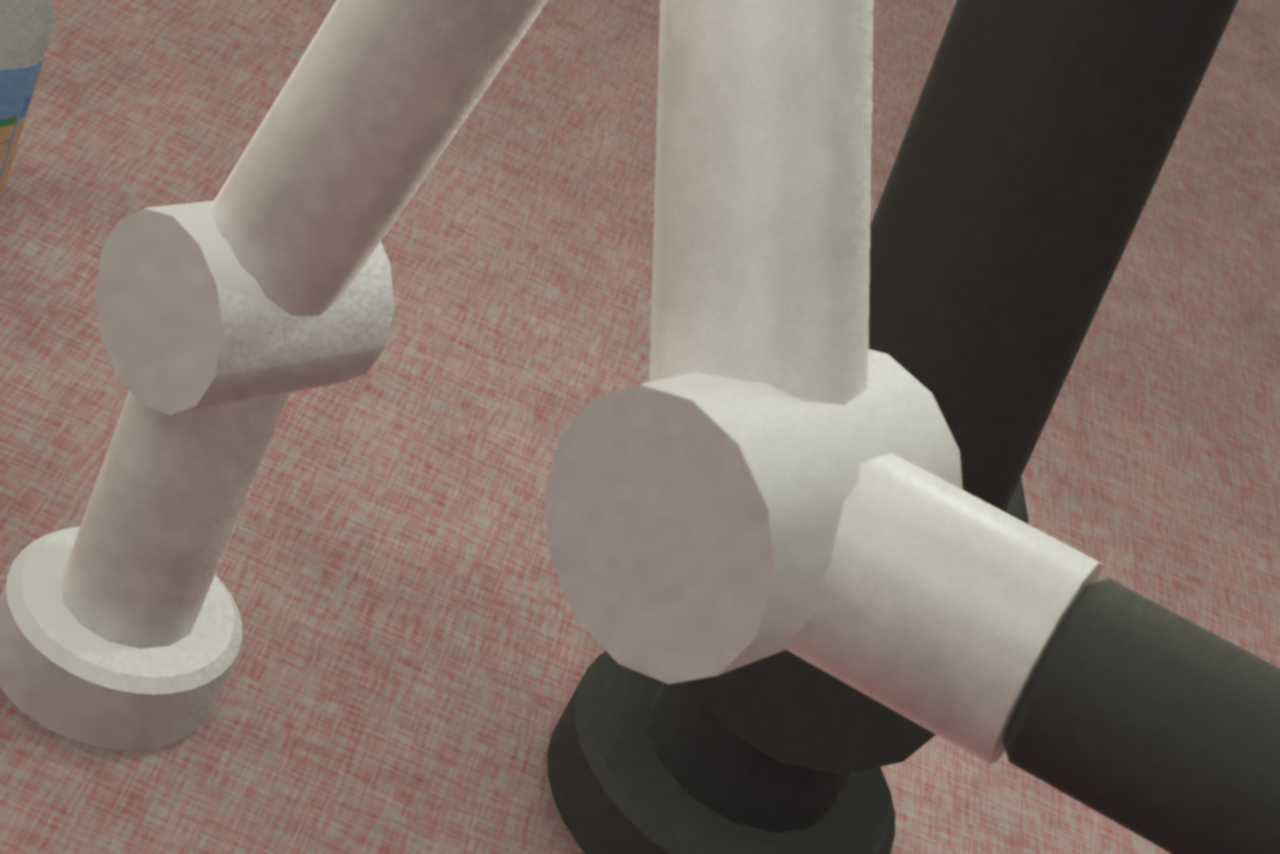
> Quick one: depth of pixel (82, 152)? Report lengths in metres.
That's 1.028 m.
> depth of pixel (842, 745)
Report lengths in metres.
It's about 0.742 m away.
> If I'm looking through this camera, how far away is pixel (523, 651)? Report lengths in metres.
Close to 0.876 m.
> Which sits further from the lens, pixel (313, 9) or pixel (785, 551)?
Pixel (313, 9) sits farther back.
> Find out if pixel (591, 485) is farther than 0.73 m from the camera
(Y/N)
N
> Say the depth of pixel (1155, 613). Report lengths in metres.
The camera is 0.442 m from pixel (1155, 613).
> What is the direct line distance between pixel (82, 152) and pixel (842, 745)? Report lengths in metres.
0.494 m
